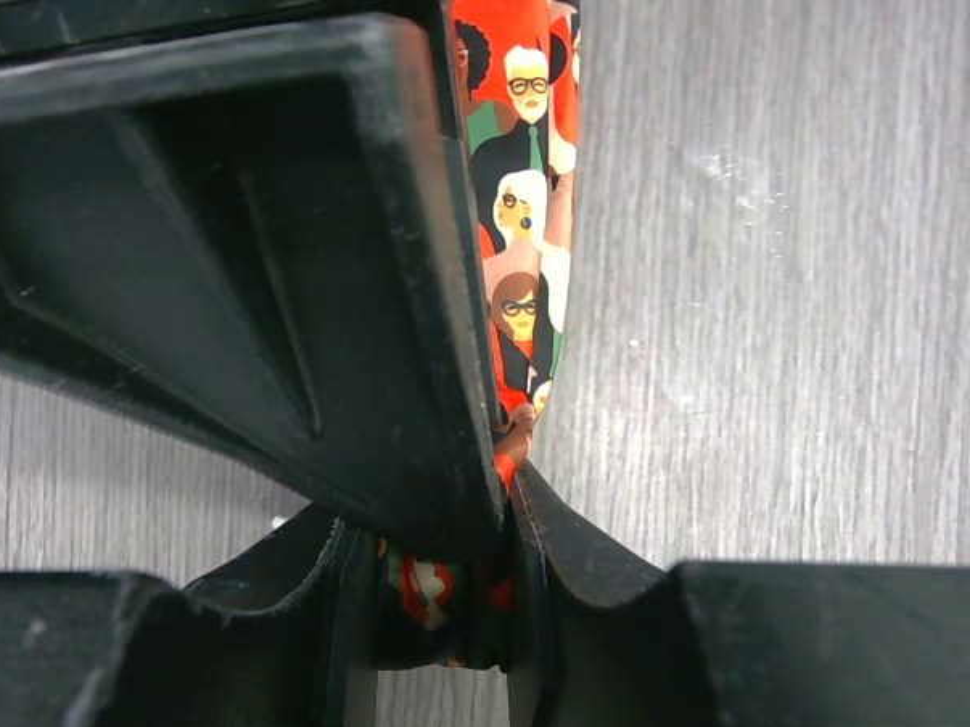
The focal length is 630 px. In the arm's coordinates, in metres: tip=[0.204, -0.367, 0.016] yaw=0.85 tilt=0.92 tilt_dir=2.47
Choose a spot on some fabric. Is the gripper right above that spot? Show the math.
Fabric: pixel (443, 611)
Going straight down, the gripper lands at: (442, 466)
Gap right in the picture ≈ 0.003 m
Gap up in the picture ≈ -0.023 m
Picture right, in the arm's axes = (cos(yaw), sin(yaw)) = (cos(0.85), sin(0.85)) = (0.660, 0.751)
Picture up, in the arm's axes = (-sin(yaw), cos(yaw)) = (-0.751, 0.660)
Move = gap right × picture right + gap up × picture up = 0.003 × (0.660, 0.751) + (-0.023) × (-0.751, 0.660) = (0.019, -0.013) m
Goal = tip + move = (0.204, -0.367) + (0.019, -0.013) = (0.223, -0.380) m
Length of the move = √(0.019² + (-0.013)²) = 0.023 m
Lined up (within 0.02 m)? 0.023 ≥ 0.02, so no
